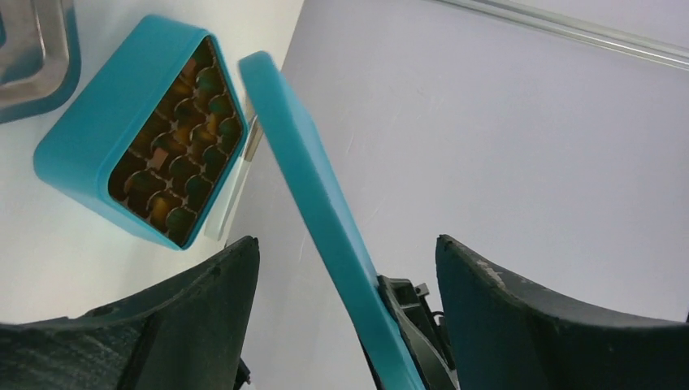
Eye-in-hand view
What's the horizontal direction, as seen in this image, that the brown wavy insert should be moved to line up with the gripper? right
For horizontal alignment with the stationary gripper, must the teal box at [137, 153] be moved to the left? no
